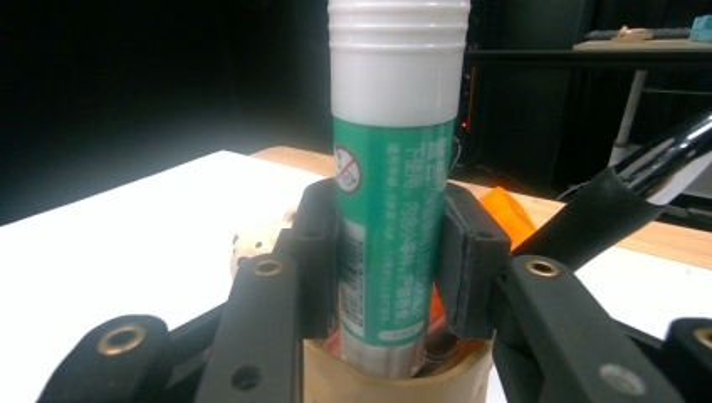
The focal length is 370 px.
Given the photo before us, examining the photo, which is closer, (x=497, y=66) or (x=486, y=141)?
(x=497, y=66)

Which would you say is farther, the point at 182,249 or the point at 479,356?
the point at 182,249

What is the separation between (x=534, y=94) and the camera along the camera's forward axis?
144.2 cm

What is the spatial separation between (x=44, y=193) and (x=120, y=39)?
1.028 ft

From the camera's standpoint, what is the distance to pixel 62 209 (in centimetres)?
38.0

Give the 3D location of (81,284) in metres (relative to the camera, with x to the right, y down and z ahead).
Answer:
(-0.196, 0.059, 0.260)

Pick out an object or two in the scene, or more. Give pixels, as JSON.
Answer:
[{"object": "green glue stick", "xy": [395, 177]}]

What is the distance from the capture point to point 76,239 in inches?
12.59

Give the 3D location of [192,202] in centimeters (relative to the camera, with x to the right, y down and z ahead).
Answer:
(-16.7, 0.0, 37.5)

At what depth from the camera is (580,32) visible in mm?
1223

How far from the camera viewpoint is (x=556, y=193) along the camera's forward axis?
148.6cm

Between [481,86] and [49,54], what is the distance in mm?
1585

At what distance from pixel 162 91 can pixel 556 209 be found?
0.764 meters

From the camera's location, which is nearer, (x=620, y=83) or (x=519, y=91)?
(x=620, y=83)

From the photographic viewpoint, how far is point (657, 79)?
3.794 ft

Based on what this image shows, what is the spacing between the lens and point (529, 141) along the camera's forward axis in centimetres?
150.4

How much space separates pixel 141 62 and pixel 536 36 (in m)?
1.329

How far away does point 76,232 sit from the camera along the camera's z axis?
330 mm
